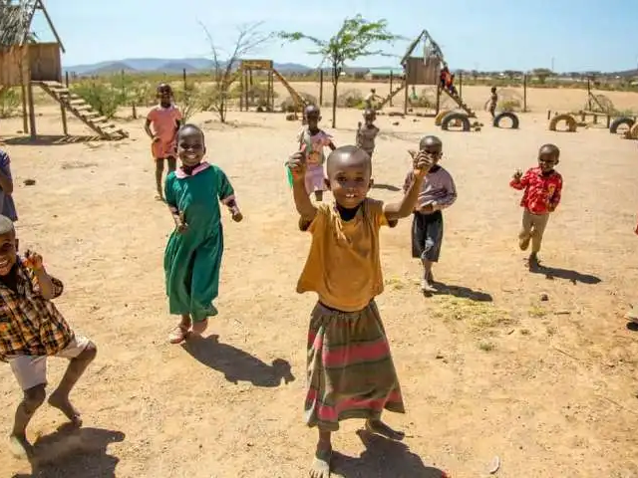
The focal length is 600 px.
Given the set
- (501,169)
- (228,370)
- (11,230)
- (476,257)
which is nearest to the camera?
(11,230)

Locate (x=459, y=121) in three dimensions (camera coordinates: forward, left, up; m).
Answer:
(22.58, -5.29, 4.42)

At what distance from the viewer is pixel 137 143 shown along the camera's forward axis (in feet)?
50.9

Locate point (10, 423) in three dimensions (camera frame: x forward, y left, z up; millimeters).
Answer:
(3592, 1865, -1118)

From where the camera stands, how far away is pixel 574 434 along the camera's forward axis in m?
3.53

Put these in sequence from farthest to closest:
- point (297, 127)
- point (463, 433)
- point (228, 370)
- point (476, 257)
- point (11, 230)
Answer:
point (297, 127)
point (476, 257)
point (228, 370)
point (463, 433)
point (11, 230)

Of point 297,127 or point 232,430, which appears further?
point 297,127

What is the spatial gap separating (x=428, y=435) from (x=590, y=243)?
4.79 meters

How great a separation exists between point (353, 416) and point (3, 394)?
92.9 inches

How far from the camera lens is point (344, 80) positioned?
194ft

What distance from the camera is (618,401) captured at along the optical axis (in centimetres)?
391

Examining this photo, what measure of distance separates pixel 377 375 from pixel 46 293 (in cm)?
172

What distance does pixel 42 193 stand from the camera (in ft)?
31.3

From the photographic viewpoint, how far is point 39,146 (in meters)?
14.9

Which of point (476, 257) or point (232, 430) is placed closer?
point (232, 430)

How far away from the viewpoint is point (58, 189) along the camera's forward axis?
985cm

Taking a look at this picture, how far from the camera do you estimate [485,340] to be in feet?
15.7

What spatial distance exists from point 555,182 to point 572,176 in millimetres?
6218

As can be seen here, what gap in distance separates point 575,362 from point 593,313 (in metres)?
1.06

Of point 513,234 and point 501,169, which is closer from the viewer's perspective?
point 513,234

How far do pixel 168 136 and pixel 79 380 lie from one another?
16.8 ft

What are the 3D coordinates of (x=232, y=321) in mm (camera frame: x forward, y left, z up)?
(5103, 739, -704)

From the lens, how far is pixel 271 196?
962 centimetres
